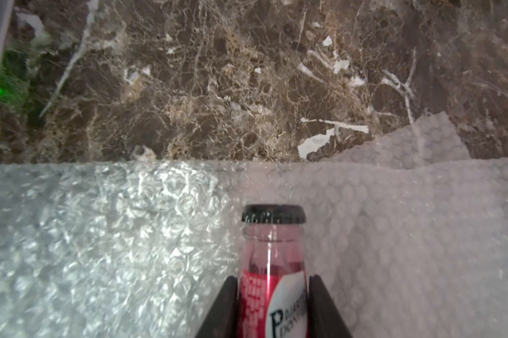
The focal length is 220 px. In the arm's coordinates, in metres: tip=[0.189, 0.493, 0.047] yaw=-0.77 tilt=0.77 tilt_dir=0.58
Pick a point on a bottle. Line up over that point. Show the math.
Bottle: pixel (271, 332)
Where the gripper would land: (271, 288)
Error right in the picture: about -0.004 m
Error up in the picture: about -0.008 m
Picture right, in the arm's axes = (cos(yaw), sin(yaw)) = (cos(-0.77), sin(-0.77)) = (0.718, -0.696)
Picture up, in the arm's axes = (-sin(yaw), cos(yaw)) = (0.696, 0.718)
Move = error right * picture right + error up * picture up = -0.004 * (0.718, -0.696) + (-0.008) * (0.696, 0.718) = (-0.008, -0.003) m
New position = tip + move = (0.189, 0.493) + (-0.008, -0.003) = (0.181, 0.490) m
Length of the move = sqrt((-0.008)^2 + (-0.003)^2) = 0.009 m
Lined up before moving (within 0.02 m)? 0.009 < 0.02, so yes
